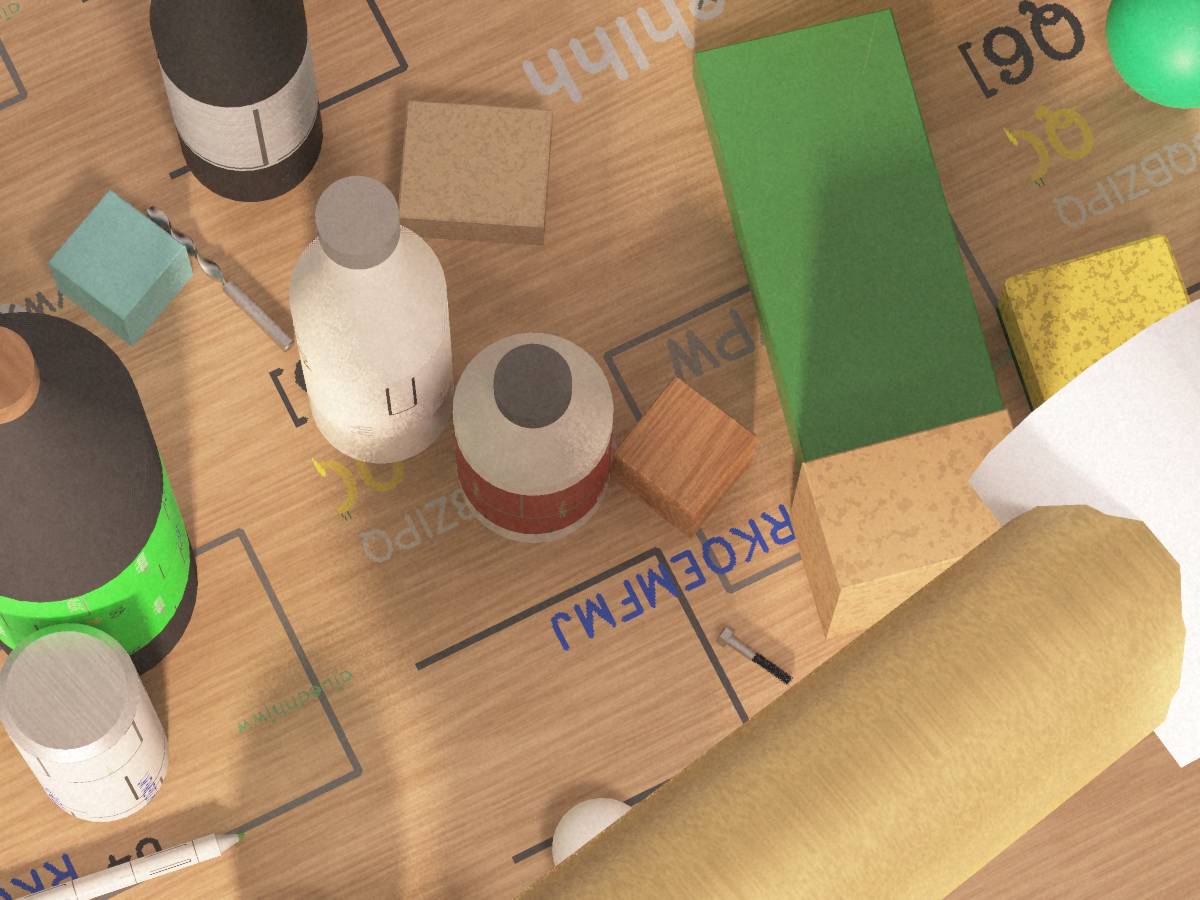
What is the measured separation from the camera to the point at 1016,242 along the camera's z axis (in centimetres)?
169.6

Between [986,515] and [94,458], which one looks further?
[986,515]

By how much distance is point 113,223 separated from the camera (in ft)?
5.415

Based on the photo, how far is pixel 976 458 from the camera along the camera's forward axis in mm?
1579

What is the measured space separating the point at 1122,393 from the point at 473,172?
20.09 inches

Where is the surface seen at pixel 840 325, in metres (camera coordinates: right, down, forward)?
(0.098, -0.051, 1.655)

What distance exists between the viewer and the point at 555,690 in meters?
1.643

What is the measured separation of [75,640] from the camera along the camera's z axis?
1.509 meters

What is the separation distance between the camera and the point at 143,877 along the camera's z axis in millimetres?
1613

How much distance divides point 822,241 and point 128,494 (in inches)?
14.30

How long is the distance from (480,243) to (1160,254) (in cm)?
28.1

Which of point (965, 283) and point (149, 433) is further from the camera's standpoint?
point (965, 283)

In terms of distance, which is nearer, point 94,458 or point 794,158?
point 94,458

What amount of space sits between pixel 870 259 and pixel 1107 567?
47.1 centimetres

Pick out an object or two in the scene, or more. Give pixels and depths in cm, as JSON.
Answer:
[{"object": "bolt", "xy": [752, 654], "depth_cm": 164.1}]

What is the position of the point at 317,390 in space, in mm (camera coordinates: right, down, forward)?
(-111, -23, 1597)

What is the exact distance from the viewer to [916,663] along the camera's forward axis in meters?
1.192

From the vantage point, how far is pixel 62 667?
4.940 ft
